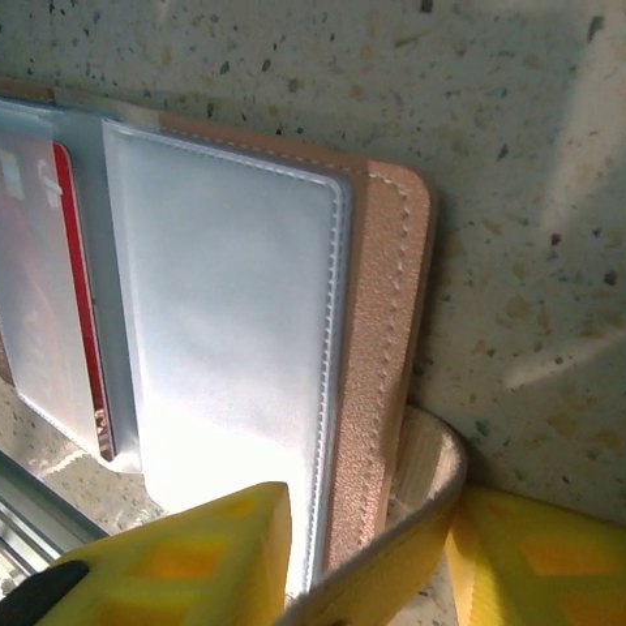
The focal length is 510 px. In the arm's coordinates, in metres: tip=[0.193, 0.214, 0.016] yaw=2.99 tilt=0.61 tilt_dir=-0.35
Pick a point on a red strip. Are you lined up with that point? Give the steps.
Red strip: pixel (82, 300)
Going straight down, the gripper lands at: (368, 507)
Error right in the picture ≈ -0.079 m
Error up in the picture ≈ 0.027 m
Picture right, in the arm's axes = (cos(yaw), sin(yaw)) = (cos(2.99), sin(2.99)) = (-0.989, 0.151)
Picture up, in the arm's axes = (-sin(yaw), cos(yaw)) = (-0.151, -0.989)
Move = error right * picture right + error up * picture up = -0.079 * (-0.989, 0.151) + 0.027 * (-0.151, -0.989) = (0.074, -0.039) m
New position = tip + move = (0.193, 0.214) + (0.074, -0.039) = (0.267, 0.175) m
Length of the move = sqrt(0.074^2 + (-0.039)^2) = 0.084 m
Lined up (within 0.02 m)? 0.084 >= 0.02, so no
